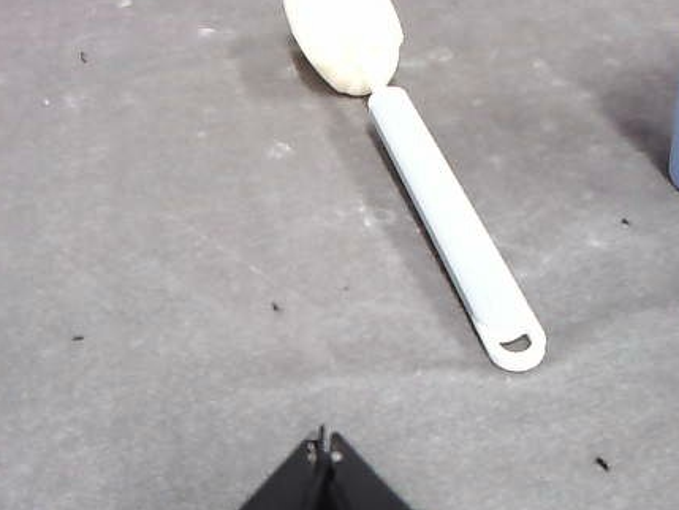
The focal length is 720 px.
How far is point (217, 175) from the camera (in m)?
0.331
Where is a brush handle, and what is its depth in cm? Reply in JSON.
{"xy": [504, 319], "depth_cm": 24.0}
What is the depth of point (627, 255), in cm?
27.5
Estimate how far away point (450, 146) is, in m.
0.338
